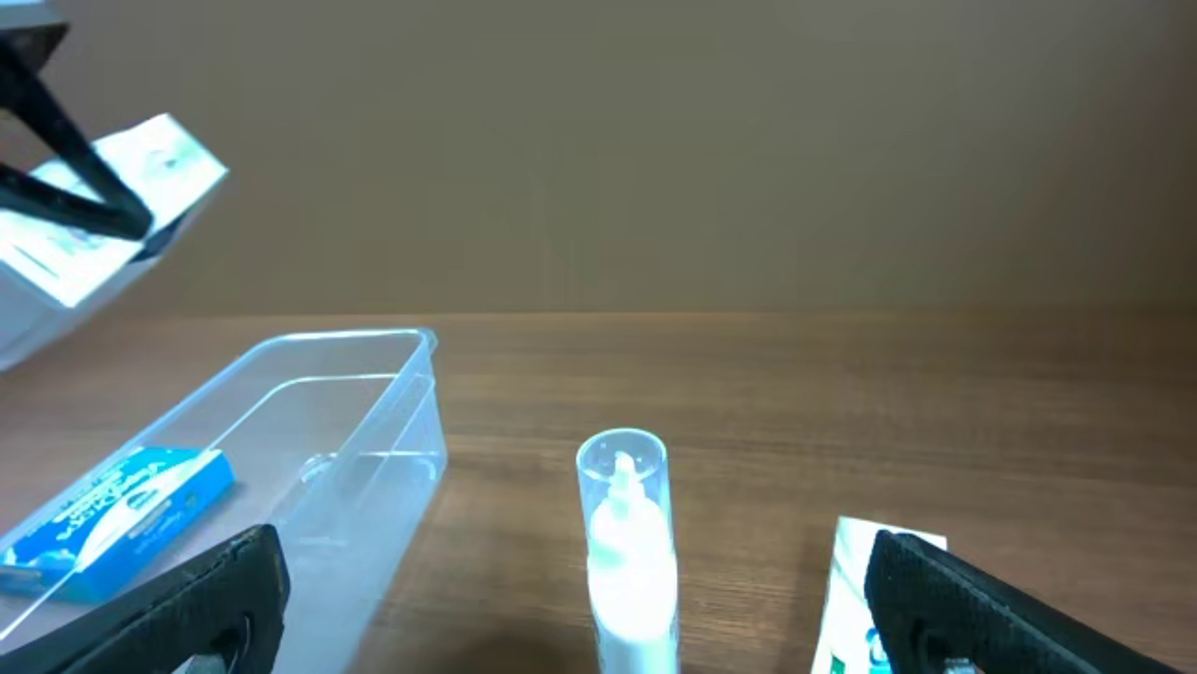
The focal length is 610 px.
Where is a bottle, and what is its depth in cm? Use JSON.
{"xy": [621, 455], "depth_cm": 17.9}
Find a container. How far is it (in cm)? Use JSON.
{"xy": [318, 414], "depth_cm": 42.9}
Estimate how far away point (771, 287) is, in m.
0.585
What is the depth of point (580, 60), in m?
0.522
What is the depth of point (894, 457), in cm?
38.3
